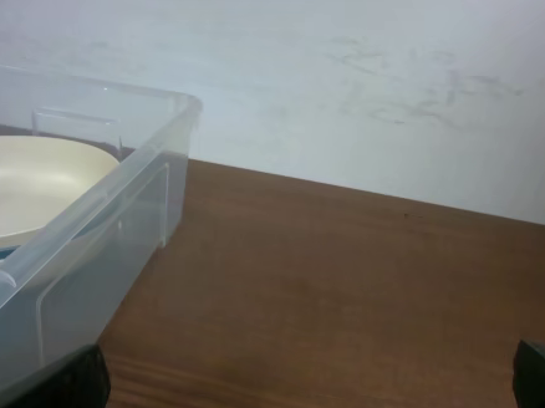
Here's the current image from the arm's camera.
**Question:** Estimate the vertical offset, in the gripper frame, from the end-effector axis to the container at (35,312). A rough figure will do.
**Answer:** Shift 6 centimetres down.

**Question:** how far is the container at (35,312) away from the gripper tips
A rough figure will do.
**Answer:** Distance is 17 centimetres.

